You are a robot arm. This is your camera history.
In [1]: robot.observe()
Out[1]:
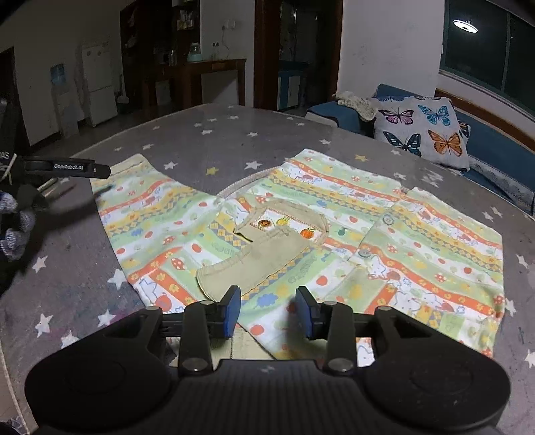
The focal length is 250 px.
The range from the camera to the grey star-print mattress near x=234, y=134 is 46.7 centimeters.
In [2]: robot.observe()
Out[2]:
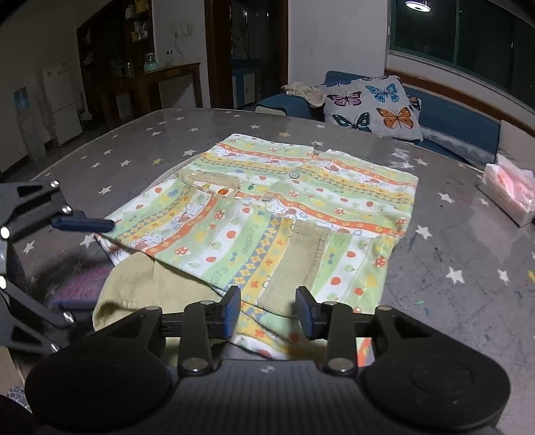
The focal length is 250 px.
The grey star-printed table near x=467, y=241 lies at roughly 23.9 centimeters from the camera.
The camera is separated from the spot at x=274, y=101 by 126.0 centimeters.
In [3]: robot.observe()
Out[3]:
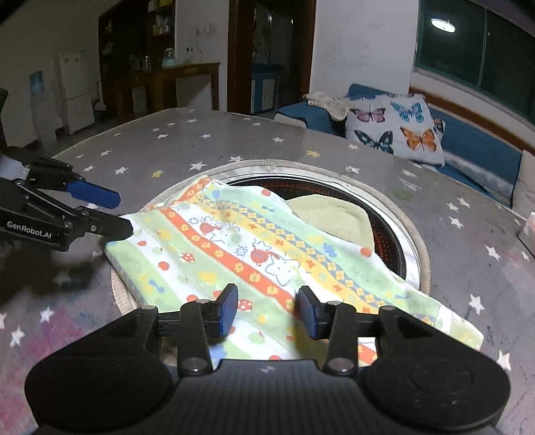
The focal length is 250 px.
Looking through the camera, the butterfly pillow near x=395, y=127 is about 119.7 centimeters away.
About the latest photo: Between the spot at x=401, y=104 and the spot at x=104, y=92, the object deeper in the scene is the spot at x=104, y=92.
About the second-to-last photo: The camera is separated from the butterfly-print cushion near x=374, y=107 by 126.3 centimeters.
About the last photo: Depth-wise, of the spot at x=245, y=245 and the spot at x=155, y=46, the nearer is the spot at x=245, y=245.
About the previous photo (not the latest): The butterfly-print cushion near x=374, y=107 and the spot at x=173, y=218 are 145.0 centimeters apart.
